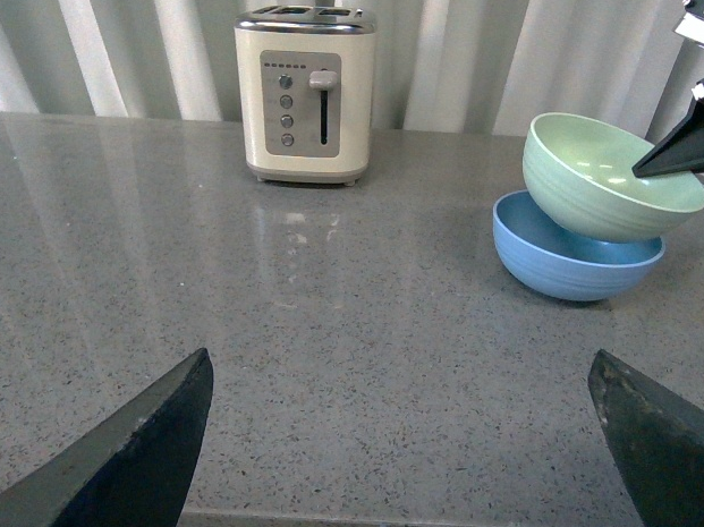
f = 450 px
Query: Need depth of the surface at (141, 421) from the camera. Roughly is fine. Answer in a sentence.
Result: From the viewpoint of this photo, the surface at (141, 421) is 7 cm away.
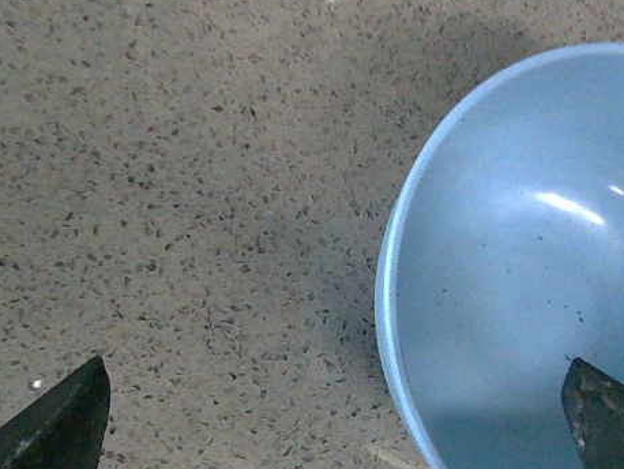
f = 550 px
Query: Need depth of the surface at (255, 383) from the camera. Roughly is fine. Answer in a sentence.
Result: From the viewpoint of this photo, the surface at (255, 383) is 16 cm away.
